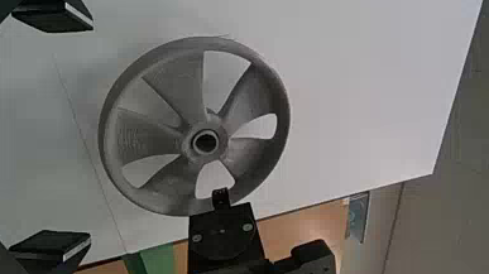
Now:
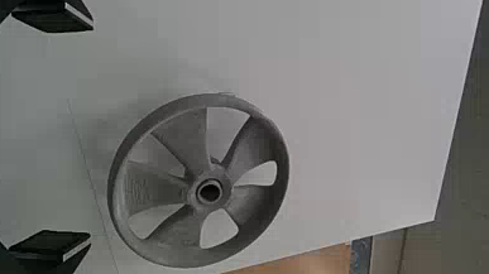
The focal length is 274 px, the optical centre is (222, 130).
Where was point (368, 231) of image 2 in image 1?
[366, 185]
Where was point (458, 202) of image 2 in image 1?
[454, 162]
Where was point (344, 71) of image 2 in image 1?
[348, 15]
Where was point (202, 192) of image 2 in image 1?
[198, 142]
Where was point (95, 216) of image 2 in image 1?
[91, 172]
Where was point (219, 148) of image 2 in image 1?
[216, 98]
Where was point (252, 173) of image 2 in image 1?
[250, 125]
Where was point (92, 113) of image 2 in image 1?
[80, 63]
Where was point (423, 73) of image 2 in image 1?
[433, 17]
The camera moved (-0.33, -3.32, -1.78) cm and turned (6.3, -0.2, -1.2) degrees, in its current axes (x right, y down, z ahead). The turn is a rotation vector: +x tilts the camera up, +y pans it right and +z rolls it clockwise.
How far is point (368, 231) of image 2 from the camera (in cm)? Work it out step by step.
Same point in image 1: (366, 185)
Lens distortion: small
Without the rotation = (366, 185) rotated by (-6.3, 0.2, 1.2) degrees = (370, 220)
Disparity in y = 220 - 231 = -11 px
Pixels from centre = 220 - 130 = 90 px
Depth = (focal length * move down - pixels from centre * move ahead) / disparity = (274 * (-3.32) - 90 * (-1.78)) / (-11) = (-909.68 - (-160.2)) / (-11) = -749.48 / (-11) = 68.1 cm
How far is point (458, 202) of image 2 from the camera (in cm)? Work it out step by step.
Same point in image 1: (454, 162)
Lens distortion: small
Without the rotation = (454, 162) rotated by (-6.3, 0.2, 1.2) degrees = (459, 198)
Disparity in y = 198 - 202 = -4 px, too small to triangulate
Depth by eye: about 179.7 cm
